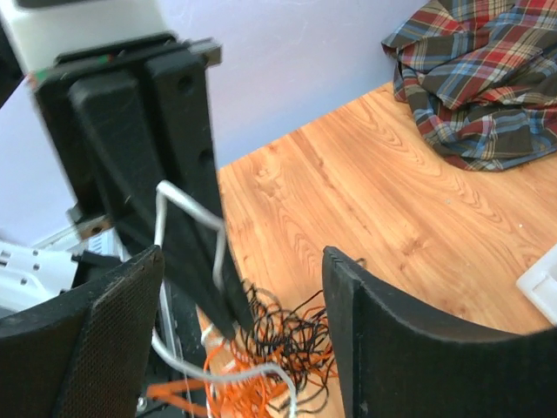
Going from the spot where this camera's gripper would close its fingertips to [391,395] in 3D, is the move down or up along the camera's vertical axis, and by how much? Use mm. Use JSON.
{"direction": "down", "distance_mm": 18}

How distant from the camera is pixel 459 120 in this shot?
560mm

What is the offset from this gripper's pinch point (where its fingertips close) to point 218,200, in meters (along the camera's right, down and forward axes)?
(-0.013, -0.022, 0.019)

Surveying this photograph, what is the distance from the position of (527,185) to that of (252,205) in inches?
14.46

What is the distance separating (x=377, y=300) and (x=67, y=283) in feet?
1.21

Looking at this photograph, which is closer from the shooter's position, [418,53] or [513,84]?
[513,84]

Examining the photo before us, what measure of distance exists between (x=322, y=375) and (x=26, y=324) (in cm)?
37.2

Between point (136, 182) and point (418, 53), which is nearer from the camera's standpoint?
point (136, 182)

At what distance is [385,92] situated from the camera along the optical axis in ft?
2.21

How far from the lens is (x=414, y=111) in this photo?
0.58 meters

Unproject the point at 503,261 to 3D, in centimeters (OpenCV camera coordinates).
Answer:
(24.4, 5.7, 41.7)

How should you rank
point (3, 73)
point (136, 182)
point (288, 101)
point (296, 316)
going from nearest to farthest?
point (136, 182)
point (3, 73)
point (296, 316)
point (288, 101)

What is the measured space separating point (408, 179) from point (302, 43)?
0.30 meters

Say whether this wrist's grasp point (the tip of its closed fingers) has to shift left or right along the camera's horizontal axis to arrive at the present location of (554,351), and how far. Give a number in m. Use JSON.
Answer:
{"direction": "right", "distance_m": 0.042}

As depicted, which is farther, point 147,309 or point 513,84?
point 513,84

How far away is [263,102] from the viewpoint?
68.0 centimetres

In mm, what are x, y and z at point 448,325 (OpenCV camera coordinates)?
(33, 23, 75)

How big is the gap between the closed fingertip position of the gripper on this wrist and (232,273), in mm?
21

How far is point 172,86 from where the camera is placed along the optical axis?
14.0 cm

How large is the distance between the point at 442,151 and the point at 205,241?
17.87 inches

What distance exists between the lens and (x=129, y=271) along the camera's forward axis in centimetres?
11.0

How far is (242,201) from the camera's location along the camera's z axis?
60.4 centimetres

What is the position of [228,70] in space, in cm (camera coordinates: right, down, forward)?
(-8.4, -23.1, 61.8)

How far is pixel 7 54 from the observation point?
19.4 cm

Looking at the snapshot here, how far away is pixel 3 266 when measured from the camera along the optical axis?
1.121ft

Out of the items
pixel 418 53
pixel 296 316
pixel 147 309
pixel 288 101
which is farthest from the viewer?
pixel 288 101

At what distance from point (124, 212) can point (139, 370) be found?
0.275 feet
